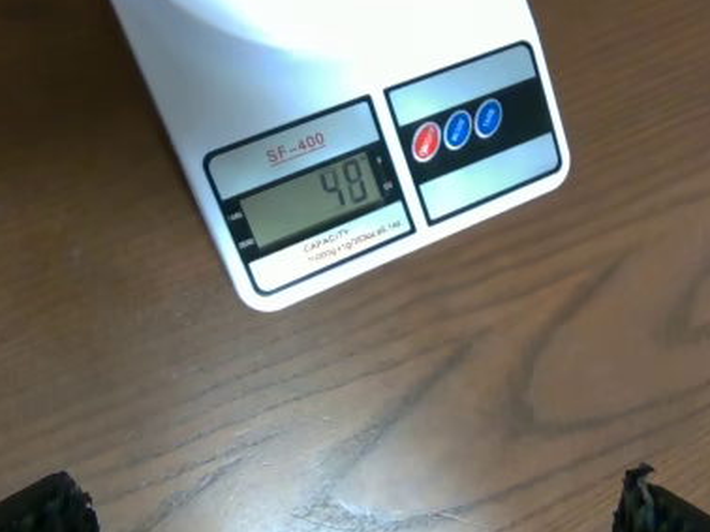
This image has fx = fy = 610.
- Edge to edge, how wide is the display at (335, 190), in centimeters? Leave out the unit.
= 1.9
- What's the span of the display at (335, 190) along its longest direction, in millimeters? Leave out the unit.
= 51
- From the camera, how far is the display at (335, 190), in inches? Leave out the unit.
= 9.1
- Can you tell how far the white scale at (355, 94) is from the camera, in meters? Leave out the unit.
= 0.227
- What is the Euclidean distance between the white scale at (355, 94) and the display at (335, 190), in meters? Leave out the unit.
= 0.036
